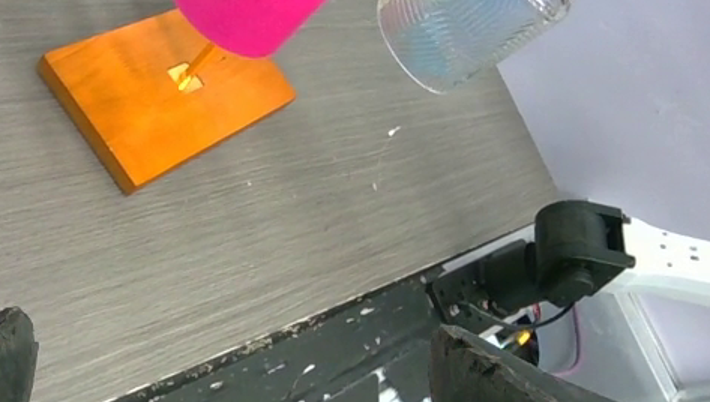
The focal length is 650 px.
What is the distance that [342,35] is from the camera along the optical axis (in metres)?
0.75

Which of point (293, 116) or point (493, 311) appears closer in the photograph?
point (293, 116)

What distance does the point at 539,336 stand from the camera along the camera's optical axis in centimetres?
76.8

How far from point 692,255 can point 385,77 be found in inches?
14.15

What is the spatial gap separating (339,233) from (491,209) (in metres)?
0.26

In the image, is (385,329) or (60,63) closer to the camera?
(60,63)

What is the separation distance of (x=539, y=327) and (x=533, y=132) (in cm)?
32.5

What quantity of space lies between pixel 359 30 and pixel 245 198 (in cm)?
30.7

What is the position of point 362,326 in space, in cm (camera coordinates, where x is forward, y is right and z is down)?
(59.0, 0.6, 11.4)

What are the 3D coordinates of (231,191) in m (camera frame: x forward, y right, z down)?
(0.552, -0.106, -0.008)

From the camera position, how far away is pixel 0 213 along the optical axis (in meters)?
0.41

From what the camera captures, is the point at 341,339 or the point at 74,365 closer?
the point at 74,365

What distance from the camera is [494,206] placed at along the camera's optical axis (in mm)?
819

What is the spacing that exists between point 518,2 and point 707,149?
63.6 cm

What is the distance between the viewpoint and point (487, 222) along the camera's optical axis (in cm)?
79.5

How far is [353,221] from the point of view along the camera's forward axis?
64.0cm

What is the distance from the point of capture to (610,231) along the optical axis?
0.65 metres

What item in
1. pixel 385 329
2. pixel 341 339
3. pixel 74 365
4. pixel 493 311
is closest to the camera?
pixel 74 365

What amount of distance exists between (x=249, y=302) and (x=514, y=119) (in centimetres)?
55.1

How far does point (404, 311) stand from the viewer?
63.6 cm

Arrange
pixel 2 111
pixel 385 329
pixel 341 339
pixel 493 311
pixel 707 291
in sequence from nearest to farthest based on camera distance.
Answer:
1. pixel 2 111
2. pixel 341 339
3. pixel 385 329
4. pixel 707 291
5. pixel 493 311

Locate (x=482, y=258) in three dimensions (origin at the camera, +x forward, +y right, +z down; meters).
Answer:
(0.740, 0.136, 0.065)

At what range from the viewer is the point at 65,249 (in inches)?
16.85
